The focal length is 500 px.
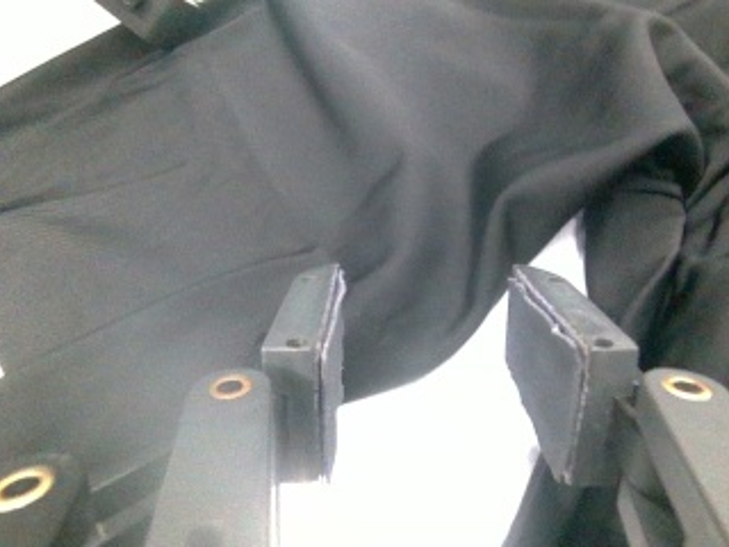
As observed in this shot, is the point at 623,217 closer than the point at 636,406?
No

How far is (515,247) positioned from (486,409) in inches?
1.87

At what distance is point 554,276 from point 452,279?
0.141 feet

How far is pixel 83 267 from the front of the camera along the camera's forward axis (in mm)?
146

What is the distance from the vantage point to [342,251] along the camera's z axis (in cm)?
14.4

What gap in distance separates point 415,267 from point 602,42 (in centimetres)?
11.1

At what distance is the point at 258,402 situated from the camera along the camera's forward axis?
64mm

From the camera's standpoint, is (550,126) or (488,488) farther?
(550,126)

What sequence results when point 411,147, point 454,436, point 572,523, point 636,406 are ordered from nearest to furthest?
point 636,406 < point 572,523 < point 454,436 < point 411,147

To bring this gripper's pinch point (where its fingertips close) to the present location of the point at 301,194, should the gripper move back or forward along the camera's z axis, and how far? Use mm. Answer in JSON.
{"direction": "forward", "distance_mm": 50}

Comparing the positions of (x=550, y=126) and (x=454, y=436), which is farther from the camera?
(x=550, y=126)

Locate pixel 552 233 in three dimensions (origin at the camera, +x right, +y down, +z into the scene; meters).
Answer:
(0.054, -0.012, 0.141)

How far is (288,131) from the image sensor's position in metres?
0.17

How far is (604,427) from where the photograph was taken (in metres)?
0.07

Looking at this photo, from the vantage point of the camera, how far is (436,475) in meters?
0.12

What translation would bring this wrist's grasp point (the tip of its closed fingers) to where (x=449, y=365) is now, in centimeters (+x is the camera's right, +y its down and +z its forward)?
(0.7, 1.5, 0.4)

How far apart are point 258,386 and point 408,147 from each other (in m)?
0.11

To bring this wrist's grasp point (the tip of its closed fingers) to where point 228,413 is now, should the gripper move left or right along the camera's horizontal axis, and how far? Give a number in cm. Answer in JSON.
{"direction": "left", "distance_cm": 3.0}

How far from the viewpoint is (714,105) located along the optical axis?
0.16 meters

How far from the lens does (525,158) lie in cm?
15.9

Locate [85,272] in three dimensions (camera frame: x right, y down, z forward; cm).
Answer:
(-8.1, 0.0, 14.5)

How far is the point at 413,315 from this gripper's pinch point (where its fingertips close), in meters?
0.01

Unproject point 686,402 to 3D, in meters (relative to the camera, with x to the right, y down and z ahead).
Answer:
(0.040, 0.016, 0.060)

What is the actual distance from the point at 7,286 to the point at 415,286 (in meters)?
0.12

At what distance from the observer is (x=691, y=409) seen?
5.9 centimetres

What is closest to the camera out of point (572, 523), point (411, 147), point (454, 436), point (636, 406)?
point (636, 406)

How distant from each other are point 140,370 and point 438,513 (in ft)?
0.27
